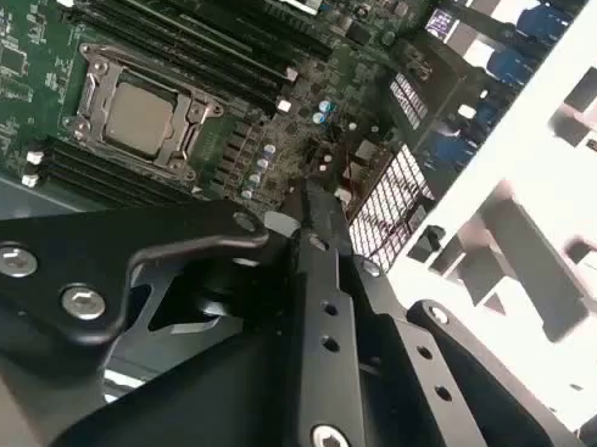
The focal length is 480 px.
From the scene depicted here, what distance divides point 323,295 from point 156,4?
27.1cm

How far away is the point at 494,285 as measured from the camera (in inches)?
15.20

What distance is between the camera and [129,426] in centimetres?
6.1

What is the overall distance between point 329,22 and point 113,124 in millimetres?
174

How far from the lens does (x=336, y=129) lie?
13.57 inches

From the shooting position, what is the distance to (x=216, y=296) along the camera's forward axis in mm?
111

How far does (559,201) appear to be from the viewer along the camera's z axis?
0.389 metres

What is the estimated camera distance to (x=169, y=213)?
10.5cm

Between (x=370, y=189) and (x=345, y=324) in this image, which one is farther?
(x=370, y=189)

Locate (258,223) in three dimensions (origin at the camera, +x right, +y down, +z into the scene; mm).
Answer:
(-10, 0, 119)

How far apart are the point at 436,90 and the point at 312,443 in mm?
212

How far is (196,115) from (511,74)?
210 mm

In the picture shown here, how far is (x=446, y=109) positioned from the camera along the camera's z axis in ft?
0.750

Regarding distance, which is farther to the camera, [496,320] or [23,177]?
[496,320]

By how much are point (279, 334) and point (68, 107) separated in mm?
310

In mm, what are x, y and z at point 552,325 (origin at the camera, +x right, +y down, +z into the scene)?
(150, 61, 288)

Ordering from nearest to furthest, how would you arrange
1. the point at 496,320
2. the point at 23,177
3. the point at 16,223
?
the point at 16,223
the point at 23,177
the point at 496,320

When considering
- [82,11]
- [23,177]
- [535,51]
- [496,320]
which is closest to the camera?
[535,51]

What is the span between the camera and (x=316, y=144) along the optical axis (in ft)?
1.150

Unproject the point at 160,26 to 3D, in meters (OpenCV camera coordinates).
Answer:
(-0.089, -0.127, 0.310)

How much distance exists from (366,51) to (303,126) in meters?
0.065

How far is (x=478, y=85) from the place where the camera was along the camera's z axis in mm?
221

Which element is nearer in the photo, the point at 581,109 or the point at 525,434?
the point at 525,434
